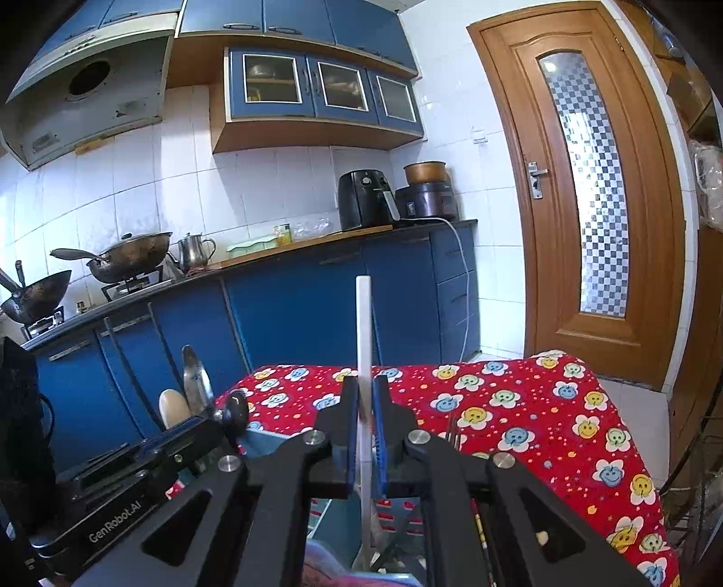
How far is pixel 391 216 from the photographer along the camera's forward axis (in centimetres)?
112.2

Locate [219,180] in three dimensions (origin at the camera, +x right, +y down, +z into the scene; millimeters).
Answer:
(-633, -592, 1009)

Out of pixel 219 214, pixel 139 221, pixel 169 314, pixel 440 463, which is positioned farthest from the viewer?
pixel 219 214

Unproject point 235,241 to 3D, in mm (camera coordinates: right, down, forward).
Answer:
(-561, -317, 1103)

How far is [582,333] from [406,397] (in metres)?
1.22

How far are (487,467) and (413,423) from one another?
31 mm

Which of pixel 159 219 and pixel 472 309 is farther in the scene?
pixel 472 309

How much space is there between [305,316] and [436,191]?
91.6 cm

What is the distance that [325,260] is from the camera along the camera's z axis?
827 mm

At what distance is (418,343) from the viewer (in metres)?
1.17

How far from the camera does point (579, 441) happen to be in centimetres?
19.4

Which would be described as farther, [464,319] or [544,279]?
[464,319]

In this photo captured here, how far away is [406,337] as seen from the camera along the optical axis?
1.12 meters

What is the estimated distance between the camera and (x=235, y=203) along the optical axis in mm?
1074

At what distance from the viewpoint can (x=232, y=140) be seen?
90.0 cm

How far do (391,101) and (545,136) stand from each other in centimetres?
80.8

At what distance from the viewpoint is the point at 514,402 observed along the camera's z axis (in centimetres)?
28.7
